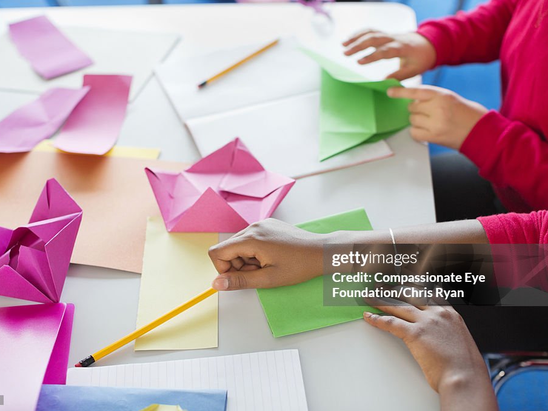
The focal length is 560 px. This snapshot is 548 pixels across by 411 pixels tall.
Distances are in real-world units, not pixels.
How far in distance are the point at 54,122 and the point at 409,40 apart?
615 mm

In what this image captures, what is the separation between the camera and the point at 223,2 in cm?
196

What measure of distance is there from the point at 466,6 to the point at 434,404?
179 cm

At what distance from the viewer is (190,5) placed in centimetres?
111

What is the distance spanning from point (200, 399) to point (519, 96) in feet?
2.24

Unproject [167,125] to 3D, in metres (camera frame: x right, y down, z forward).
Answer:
(-0.17, -0.13, 0.88)

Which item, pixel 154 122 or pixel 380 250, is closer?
pixel 380 250

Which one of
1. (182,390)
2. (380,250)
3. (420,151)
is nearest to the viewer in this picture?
(182,390)

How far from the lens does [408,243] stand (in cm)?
71

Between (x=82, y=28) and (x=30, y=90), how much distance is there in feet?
0.64

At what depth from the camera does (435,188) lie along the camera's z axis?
0.99 m

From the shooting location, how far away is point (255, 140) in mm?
842

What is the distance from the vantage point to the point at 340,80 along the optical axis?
91cm

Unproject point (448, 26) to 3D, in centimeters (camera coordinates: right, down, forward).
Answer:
(32, -33, 103)

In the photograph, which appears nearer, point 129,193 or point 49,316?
point 49,316

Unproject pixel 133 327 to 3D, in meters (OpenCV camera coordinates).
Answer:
(-0.16, 0.14, 0.63)

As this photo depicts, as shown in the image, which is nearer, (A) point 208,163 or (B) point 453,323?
(B) point 453,323

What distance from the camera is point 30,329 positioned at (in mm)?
603

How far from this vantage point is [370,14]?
108 centimetres

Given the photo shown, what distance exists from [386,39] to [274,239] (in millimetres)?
484

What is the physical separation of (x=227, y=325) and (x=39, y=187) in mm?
351

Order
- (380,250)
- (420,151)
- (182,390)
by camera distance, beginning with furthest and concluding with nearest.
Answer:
(420,151) → (380,250) → (182,390)

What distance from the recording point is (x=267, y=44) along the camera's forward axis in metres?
1.00
